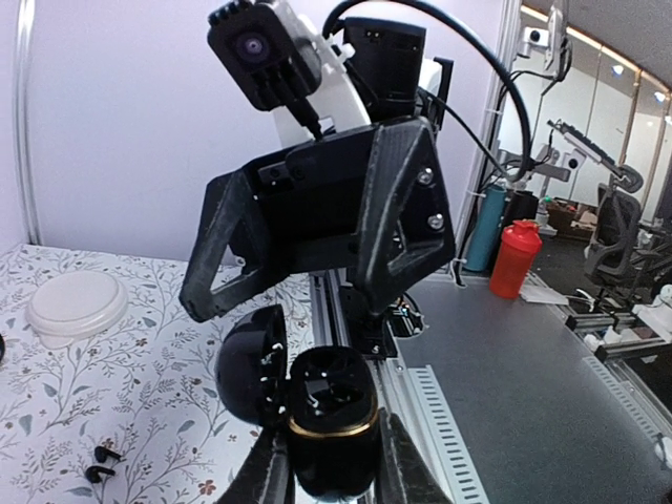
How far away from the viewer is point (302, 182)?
171 mm

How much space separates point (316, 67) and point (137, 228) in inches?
27.81

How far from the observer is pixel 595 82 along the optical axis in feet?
10.717

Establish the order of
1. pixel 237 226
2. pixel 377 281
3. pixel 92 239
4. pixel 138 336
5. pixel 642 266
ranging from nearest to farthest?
pixel 377 281, pixel 237 226, pixel 138 336, pixel 92 239, pixel 642 266

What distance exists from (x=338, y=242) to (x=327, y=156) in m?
0.045

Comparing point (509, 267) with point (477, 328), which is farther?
point (509, 267)

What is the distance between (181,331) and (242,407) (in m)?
0.475

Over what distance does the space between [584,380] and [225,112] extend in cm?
81.7

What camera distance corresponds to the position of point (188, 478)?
0.287m

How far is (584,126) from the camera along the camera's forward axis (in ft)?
11.491

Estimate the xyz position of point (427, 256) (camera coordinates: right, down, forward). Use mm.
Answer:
(38, 4, 139)

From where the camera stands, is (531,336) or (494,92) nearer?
(531,336)

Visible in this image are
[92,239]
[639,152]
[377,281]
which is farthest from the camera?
[639,152]

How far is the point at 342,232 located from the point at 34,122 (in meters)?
0.828

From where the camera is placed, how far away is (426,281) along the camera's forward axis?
29.55 inches

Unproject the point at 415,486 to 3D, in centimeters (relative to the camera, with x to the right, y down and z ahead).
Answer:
(1.7, 4.9, 6.1)

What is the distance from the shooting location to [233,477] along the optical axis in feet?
0.986

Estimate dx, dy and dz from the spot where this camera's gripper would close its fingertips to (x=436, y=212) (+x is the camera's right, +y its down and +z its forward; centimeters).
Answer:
(4.3, -6.6, 5.3)

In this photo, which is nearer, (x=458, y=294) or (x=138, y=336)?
(x=138, y=336)

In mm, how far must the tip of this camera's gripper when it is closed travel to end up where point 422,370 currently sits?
438

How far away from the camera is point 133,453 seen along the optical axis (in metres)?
0.295

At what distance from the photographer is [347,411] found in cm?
7.4

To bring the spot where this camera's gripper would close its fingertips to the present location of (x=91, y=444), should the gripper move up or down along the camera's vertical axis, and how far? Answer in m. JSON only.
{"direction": "down", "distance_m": 0.161}

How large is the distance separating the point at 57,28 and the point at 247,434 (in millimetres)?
844

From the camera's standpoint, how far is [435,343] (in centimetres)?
55.5

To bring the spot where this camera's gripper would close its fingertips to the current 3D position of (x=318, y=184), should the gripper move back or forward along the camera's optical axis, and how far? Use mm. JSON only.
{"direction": "forward", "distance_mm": 77}

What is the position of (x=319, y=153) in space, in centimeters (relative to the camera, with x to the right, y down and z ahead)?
(-0.6, -4.3, 16.2)
